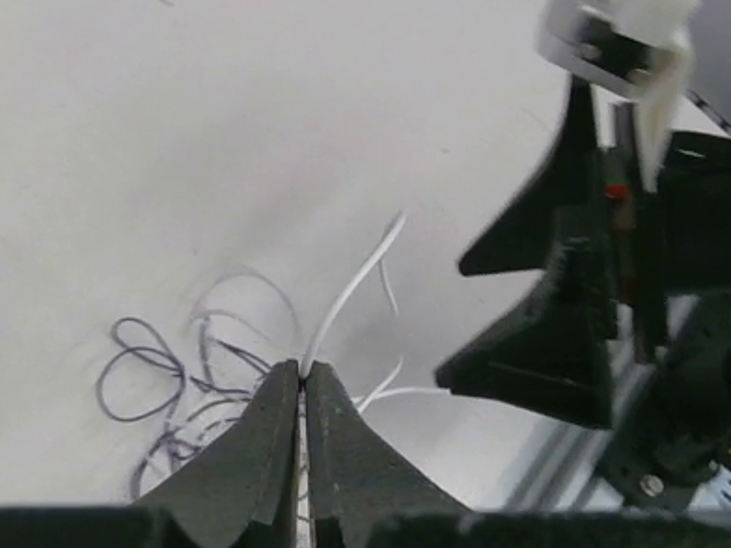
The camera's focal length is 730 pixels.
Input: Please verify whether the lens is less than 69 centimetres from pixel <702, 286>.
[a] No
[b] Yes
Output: [b]
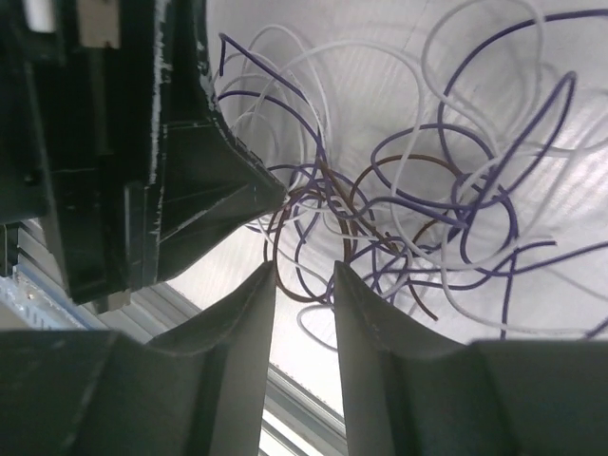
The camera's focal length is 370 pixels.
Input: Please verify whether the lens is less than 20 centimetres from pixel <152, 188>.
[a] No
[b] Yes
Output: [b]
